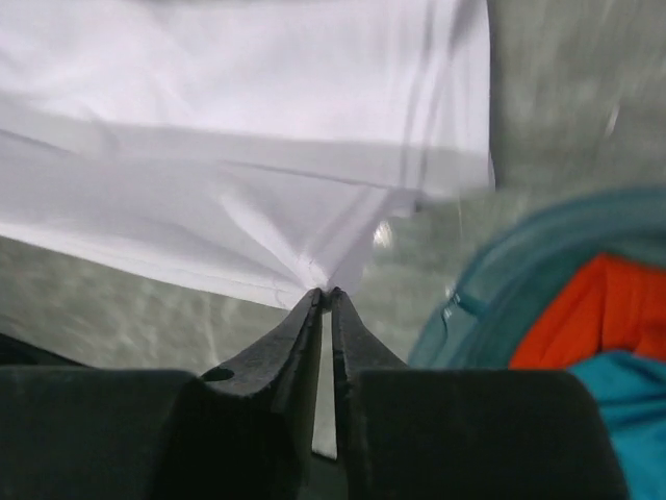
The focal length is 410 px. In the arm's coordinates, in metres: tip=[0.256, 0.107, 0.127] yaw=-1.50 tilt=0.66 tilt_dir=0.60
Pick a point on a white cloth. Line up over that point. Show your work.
White cloth: pixel (238, 146)
Where the gripper would land: (407, 219)
Error right in the picture ≈ -0.117 m
Error up in the picture ≈ 0.043 m
Picture right, in the arm's axes = (cos(yaw), sin(yaw)) = (cos(-1.50), sin(-1.50)) = (0.071, -0.997)
Picture up, in the arm's axes = (-sin(yaw), cos(yaw)) = (0.997, 0.071)
Move = error right × picture right + error up × picture up = -0.117 × (0.071, -0.997) + 0.043 × (0.997, 0.071) = (0.035, 0.120) m
Goal = tip + move = (0.256, 0.107) + (0.035, 0.120) = (0.291, 0.227) m
Length of the move = √(0.035² + 0.120²) = 0.125 m
Lined up before the move (within 0.02 m)? 0.125 ≥ 0.02, so no
